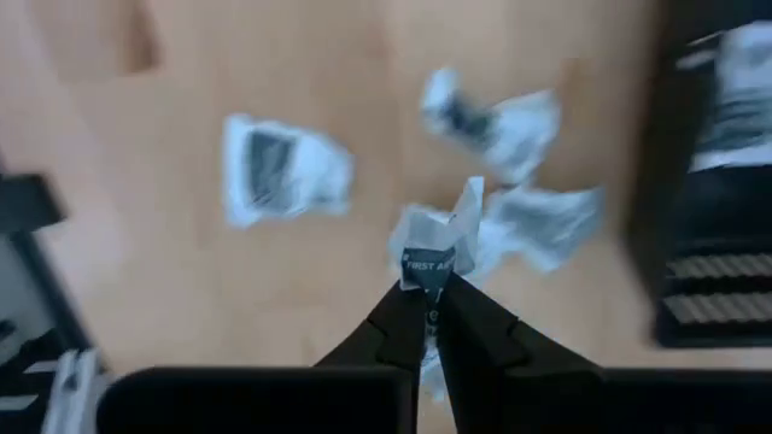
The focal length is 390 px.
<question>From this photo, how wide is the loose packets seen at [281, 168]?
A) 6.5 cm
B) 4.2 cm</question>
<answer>B</answer>
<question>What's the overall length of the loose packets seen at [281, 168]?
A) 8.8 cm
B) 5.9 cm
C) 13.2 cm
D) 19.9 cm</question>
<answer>B</answer>
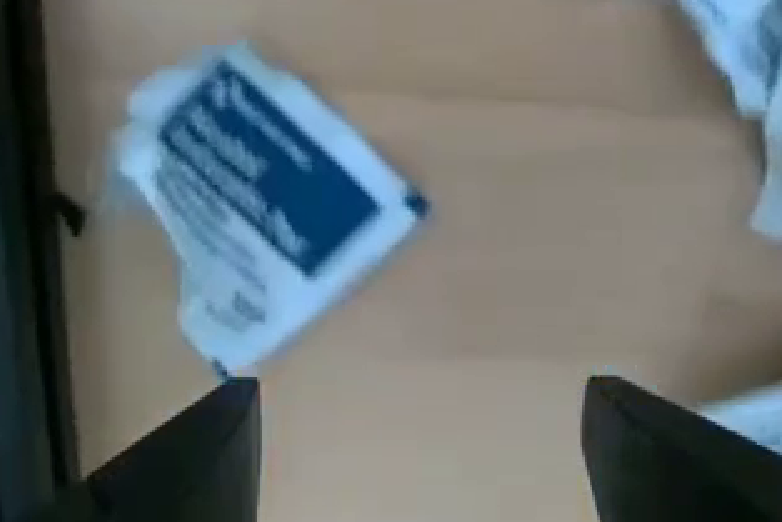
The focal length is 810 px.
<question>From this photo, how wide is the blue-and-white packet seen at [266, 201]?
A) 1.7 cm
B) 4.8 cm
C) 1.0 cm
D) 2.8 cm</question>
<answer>B</answer>
